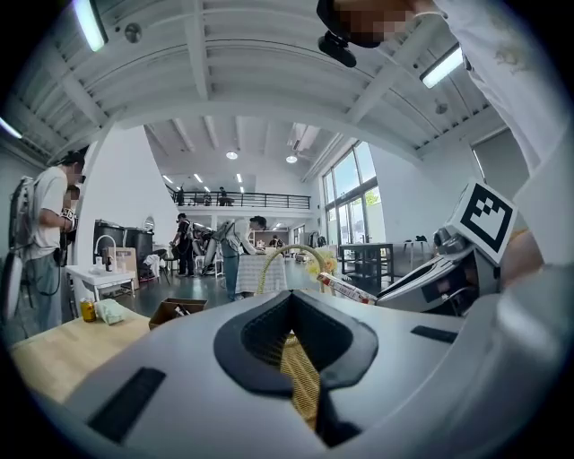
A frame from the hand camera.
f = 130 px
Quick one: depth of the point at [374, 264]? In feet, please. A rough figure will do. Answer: 7
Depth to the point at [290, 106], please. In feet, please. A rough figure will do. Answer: 4
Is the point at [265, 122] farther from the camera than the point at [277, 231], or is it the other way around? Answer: point at [277, 231]
